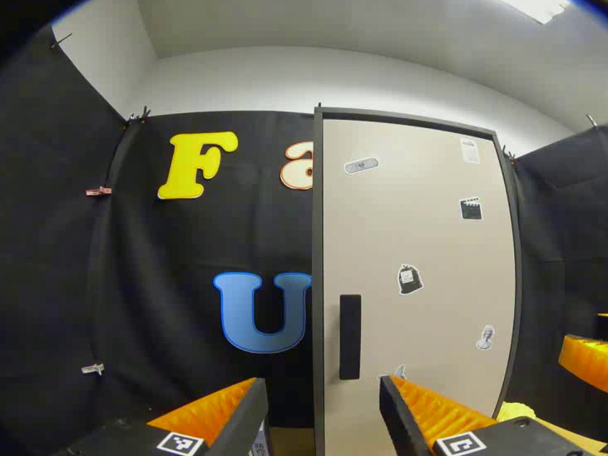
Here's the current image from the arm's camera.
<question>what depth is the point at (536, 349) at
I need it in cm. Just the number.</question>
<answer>76.8</answer>
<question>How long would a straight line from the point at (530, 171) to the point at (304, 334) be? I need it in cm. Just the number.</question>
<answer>147.0</answer>
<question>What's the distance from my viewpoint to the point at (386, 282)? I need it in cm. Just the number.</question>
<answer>37.4</answer>
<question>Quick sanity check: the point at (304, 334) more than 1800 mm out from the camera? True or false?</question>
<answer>false</answer>
